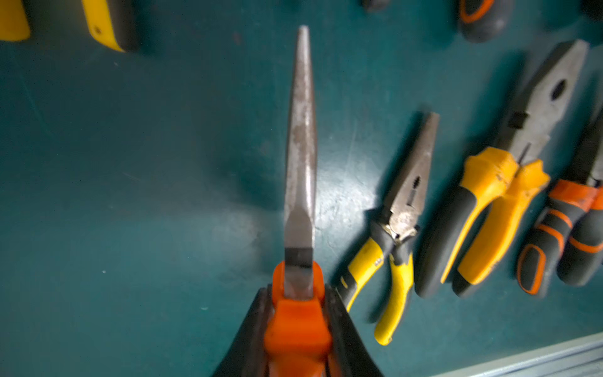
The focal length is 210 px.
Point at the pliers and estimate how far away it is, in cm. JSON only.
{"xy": [505, 177], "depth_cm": 12.4}
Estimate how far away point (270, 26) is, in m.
0.10
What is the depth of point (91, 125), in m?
0.10
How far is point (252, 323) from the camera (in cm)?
7.5
